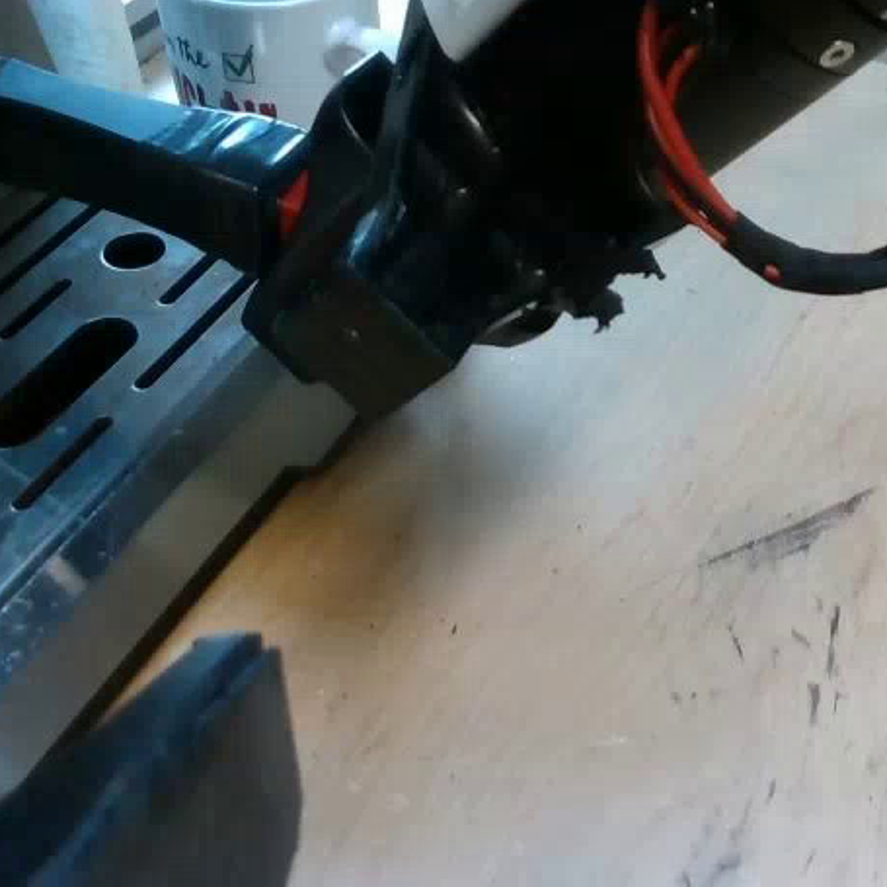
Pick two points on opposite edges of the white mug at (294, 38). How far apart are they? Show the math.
Physical span ≈ 7.9 cm
Edge pixels: (166, 38), (379, 38)
Span in pixels = 379 - 166 = 213 px
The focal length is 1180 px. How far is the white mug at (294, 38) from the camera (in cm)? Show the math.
Depth = focal length · physical span / span in pixels = 1180 · 7.9 / 213 = 43.8 cm
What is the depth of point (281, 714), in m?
0.117
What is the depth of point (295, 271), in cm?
23.3
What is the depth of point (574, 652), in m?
0.351
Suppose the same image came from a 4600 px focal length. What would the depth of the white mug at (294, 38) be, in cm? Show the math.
Depth = focal length · physical span / span in pixels = 4600 · 7.9 / 213 = 170.6 cm
